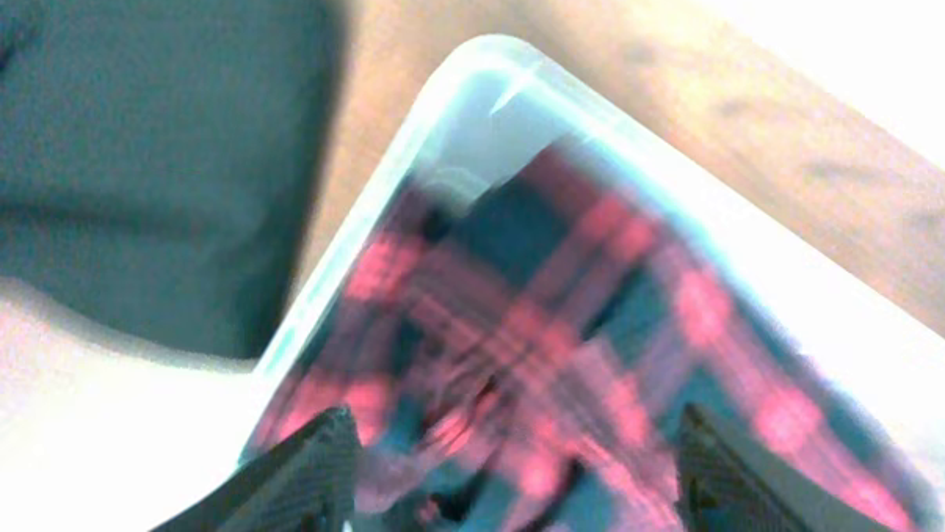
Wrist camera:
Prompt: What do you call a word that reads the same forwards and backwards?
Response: A palindrome

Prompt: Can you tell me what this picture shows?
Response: A blurry close-up shows a red and dark blue plaid cloth in a pale, clear-looking container, with dark gripper fingers at the bottom edge and a dark grey-green object at the upper left.

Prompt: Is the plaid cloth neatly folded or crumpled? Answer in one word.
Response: Crumpled

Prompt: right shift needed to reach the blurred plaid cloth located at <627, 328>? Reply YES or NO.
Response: YES.

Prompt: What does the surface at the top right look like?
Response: Light wood with darker grain marks

